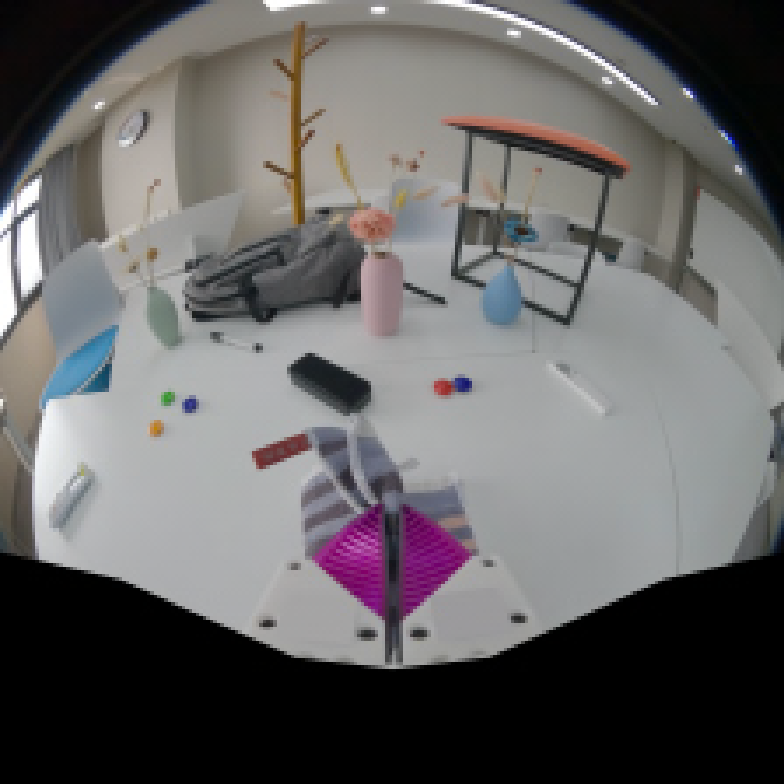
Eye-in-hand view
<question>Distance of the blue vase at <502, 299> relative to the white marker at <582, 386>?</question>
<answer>237 mm.</answer>
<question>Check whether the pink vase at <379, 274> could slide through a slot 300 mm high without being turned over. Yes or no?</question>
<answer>Yes.</answer>
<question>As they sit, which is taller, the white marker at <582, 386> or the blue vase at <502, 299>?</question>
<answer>The blue vase.</answer>
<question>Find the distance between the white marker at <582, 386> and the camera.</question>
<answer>465 mm.</answer>
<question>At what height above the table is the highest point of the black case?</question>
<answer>34 mm.</answer>
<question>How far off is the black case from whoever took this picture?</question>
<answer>418 mm.</answer>
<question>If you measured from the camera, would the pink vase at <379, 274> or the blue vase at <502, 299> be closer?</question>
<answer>The pink vase.</answer>
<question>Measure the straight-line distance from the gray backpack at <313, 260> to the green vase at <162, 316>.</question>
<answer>348 mm.</answer>
